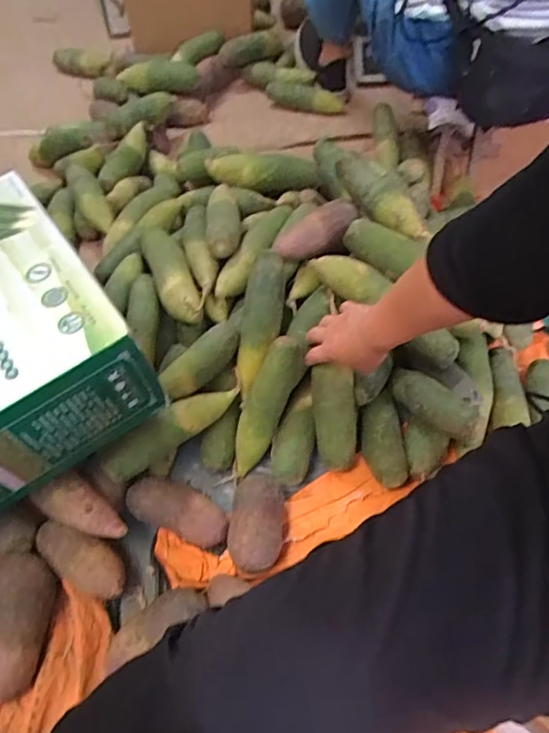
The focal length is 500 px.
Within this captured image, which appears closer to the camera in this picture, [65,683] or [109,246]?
[65,683]

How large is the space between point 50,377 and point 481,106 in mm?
830

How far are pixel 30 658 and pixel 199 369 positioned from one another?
42.0 cm

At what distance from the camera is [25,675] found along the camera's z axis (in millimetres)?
530

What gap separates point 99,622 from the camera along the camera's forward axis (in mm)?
599

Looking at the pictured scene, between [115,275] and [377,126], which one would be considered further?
[377,126]

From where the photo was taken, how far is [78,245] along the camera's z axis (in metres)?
1.054

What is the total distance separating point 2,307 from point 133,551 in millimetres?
348

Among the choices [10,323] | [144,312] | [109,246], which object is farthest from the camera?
[109,246]

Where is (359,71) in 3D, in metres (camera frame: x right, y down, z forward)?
(0.228, -0.776, 1.517)

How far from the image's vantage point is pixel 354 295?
29.56 inches

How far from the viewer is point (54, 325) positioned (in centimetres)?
52.4

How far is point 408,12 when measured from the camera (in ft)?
3.141

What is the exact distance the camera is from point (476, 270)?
1.202 ft

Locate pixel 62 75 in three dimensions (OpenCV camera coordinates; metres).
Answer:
(-0.607, -0.808, 1.570)

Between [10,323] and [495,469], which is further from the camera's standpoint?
[10,323]

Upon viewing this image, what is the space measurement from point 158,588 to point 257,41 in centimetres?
147.9

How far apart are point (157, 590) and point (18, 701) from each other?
19.8 centimetres

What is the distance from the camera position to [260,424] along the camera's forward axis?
0.717 meters

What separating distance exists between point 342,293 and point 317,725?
60.0cm

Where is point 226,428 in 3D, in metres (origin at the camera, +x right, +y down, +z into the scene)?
(-0.071, 0.097, 0.732)

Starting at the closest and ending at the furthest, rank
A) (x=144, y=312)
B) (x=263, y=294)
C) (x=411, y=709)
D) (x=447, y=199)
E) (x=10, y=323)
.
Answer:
1. (x=411, y=709)
2. (x=10, y=323)
3. (x=263, y=294)
4. (x=144, y=312)
5. (x=447, y=199)

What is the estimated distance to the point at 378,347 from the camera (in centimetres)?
57.0
